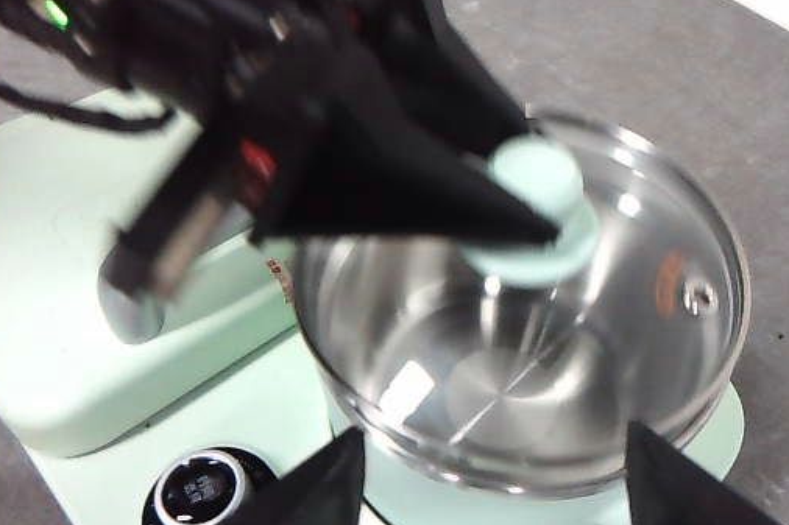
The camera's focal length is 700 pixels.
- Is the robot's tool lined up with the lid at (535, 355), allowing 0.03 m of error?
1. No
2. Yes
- 1. No
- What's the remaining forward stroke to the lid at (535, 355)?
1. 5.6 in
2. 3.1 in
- 1. 5.6 in
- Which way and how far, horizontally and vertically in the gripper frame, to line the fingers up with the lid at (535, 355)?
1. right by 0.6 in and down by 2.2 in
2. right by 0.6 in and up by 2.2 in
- 1. right by 0.6 in and down by 2.2 in
